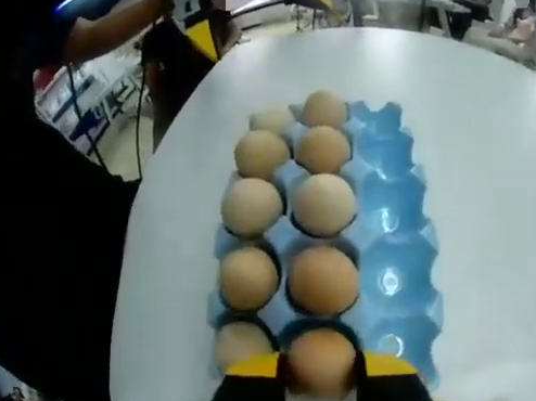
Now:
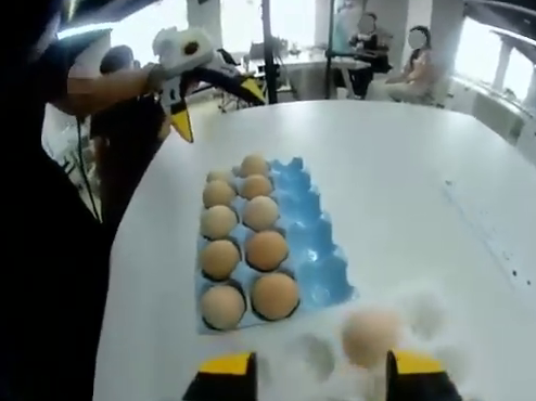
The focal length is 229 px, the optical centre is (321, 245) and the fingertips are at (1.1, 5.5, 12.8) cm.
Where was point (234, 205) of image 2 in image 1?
[283, 177]
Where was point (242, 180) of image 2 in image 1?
[303, 131]
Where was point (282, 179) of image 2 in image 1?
[368, 135]
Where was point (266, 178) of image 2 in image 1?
[340, 133]
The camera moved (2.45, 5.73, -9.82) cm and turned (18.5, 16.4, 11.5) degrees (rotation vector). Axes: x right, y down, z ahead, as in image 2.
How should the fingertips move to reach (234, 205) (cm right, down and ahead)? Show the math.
In image 1: (283, 177)
Lens distortion: small
Corrected for the turn = (283, 177) rotated by (-18.5, -16.4, -11.5) degrees = (207, 266)
Shift in y = 266 - 205 = 61 px
Pixels from centre = 266 - 245 = 21 px
Depth = (focal length * move down - pixels from centre * move ahead) / shift = (229 * 5.73 - 21 * (-9.82)) / 61 = (1312.17 - (-206.22)) / 61 = 1518.39 / 61 = 24.9 cm
Right of the camera ~ -10.1 cm
Down from the camera ~ -4.7 cm
From the fingertips = (right, down, depth) - fingertips = (-10.1, -4.7, 24.9) - (1.1, 5.5, 12.8) = (-11.2, -10.2, 12.1) cm
Would closing now pinch that exact spot? no
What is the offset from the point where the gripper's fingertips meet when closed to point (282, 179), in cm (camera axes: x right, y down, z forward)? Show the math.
In image 1: (368, 135)
Lens distortion: too large to triangulate
Depth by eye ~ 29.1 cm
Right of the camera ~ -5.2 cm
Down from the camera ~ -8.8 cm
From the fingertips = (right, down, depth) - fingertips = (-5.2, -8.8, 29.1) - (1.1, 5.5, 12.8) = (-6.3, -14.3, 16.3) cm
Would closing now pinch that exact spot? no
